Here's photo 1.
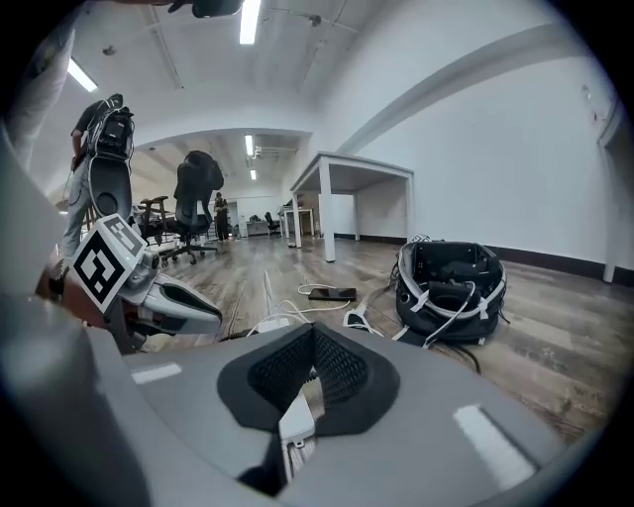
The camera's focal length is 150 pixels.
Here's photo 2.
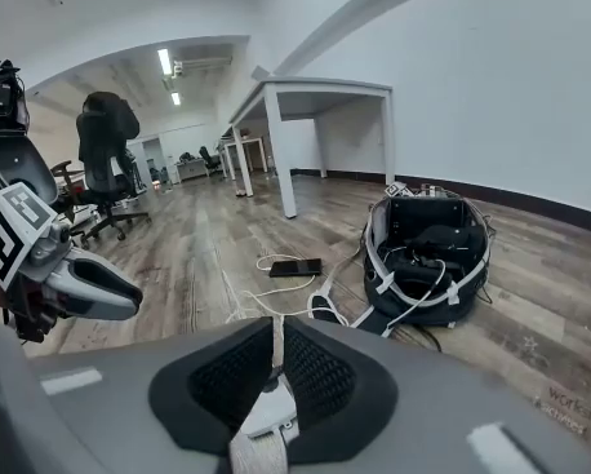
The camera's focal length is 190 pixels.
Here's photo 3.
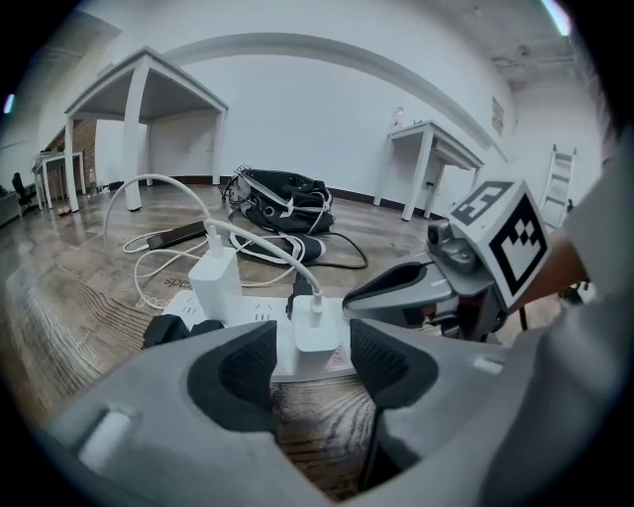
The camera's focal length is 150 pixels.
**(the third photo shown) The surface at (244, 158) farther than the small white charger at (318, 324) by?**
1.09 m

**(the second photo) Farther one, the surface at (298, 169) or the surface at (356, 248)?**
the surface at (298, 169)

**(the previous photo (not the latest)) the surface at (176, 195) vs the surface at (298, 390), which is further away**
the surface at (176, 195)

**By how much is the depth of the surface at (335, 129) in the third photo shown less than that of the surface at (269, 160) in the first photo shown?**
3.85 m

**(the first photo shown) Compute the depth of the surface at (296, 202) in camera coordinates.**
1.85 m

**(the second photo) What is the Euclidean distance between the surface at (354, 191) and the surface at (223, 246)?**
1.04 m

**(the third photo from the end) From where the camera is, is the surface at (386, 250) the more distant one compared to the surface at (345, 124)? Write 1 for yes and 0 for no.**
0

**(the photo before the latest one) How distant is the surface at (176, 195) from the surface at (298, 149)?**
2.22 m

